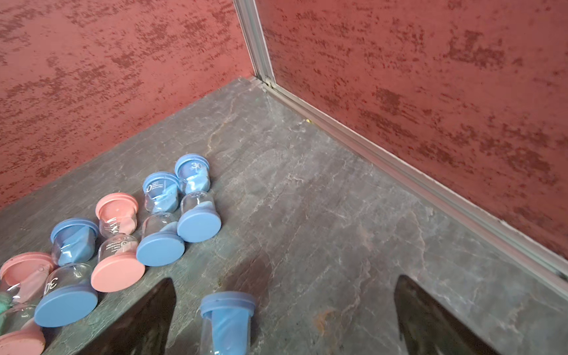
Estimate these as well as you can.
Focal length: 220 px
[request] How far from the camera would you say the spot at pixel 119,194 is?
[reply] 28 centimetres
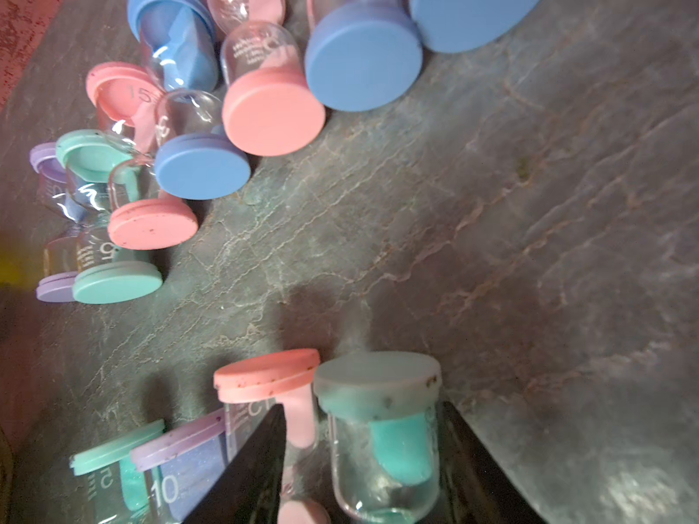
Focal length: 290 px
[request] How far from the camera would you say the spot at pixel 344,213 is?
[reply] 14 centimetres
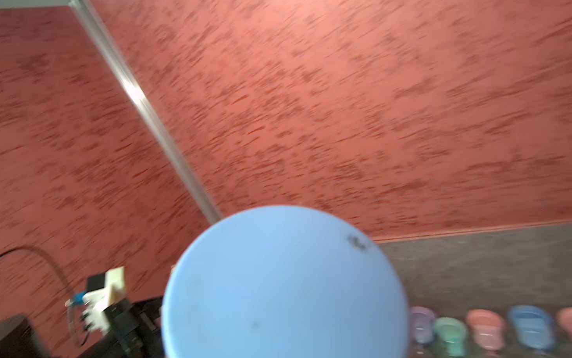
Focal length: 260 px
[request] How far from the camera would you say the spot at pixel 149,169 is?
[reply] 83 centimetres
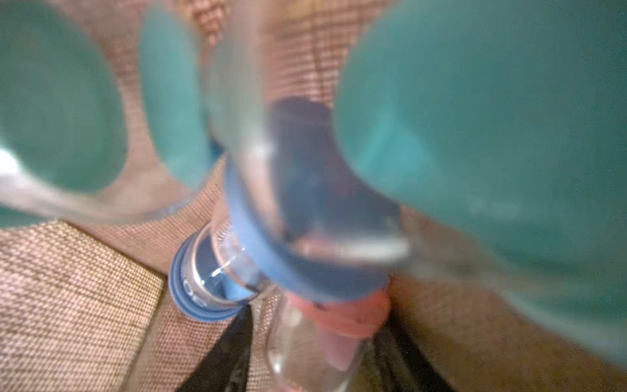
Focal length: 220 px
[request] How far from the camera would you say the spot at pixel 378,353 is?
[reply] 9 centimetres
